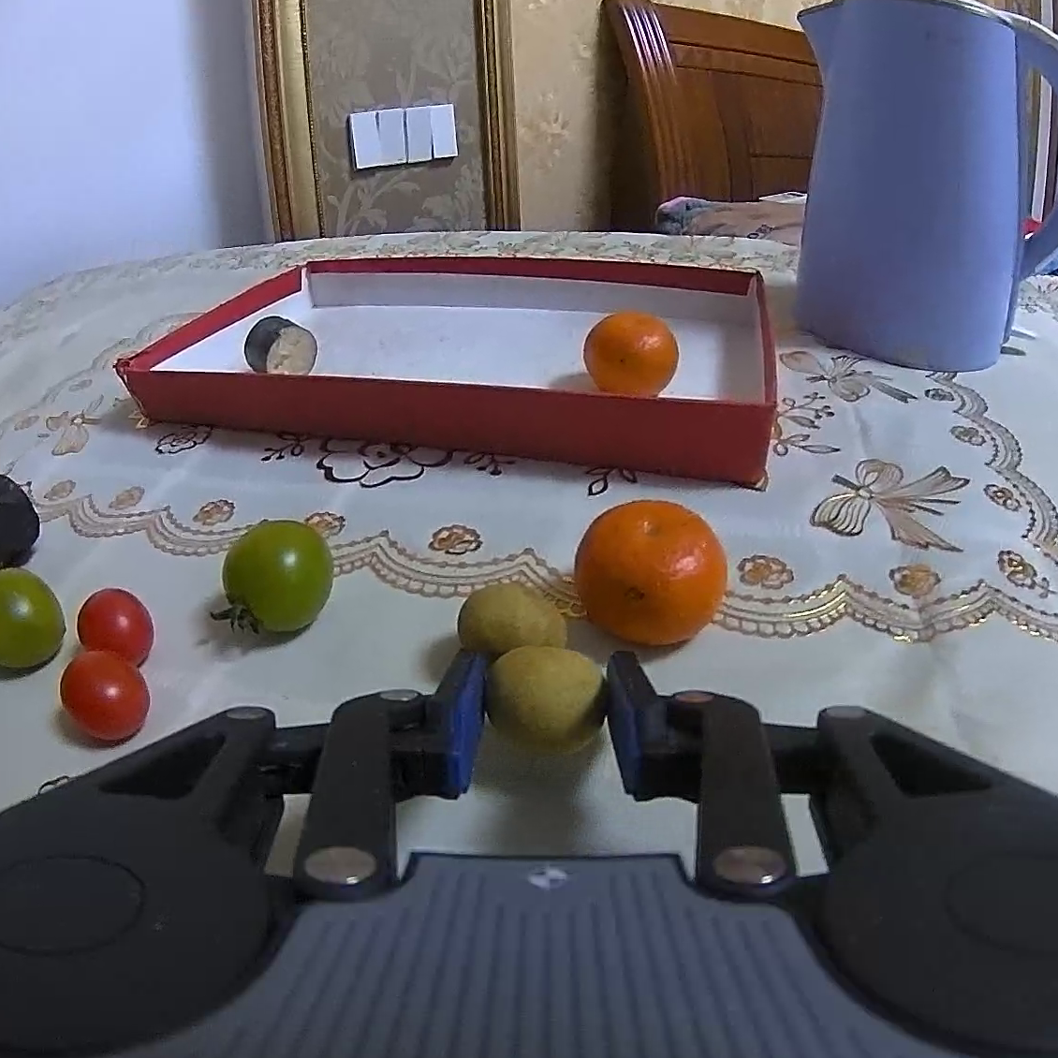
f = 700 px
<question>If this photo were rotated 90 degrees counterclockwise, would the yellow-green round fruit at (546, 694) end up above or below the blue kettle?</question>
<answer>below</answer>
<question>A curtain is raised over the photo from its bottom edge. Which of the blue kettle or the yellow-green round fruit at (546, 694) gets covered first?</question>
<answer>the yellow-green round fruit</answer>
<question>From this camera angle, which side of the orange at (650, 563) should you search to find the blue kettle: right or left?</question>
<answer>right</answer>
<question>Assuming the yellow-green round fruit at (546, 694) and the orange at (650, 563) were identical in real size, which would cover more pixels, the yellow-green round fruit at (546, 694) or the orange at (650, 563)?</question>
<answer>the yellow-green round fruit</answer>
